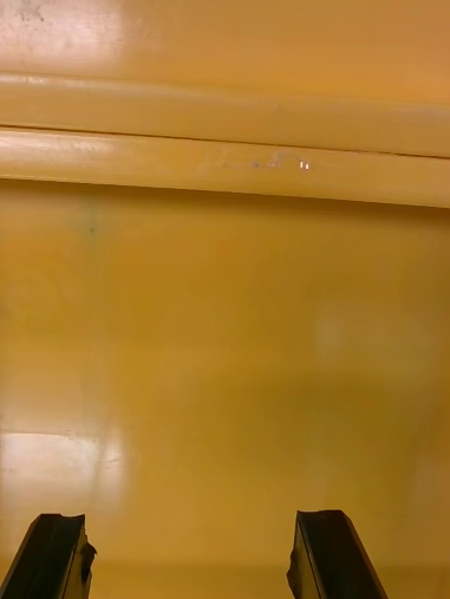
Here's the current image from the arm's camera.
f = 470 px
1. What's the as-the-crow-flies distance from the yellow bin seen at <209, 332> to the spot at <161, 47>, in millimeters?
approx. 129 mm
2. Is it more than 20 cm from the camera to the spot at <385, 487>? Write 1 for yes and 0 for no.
1
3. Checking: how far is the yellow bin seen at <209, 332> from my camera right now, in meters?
approx. 0.234 m
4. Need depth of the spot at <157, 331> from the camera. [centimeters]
approx. 23.1 cm
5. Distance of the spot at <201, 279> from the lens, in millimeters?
approx. 225 mm
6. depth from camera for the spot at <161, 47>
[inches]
approx. 7.6 in
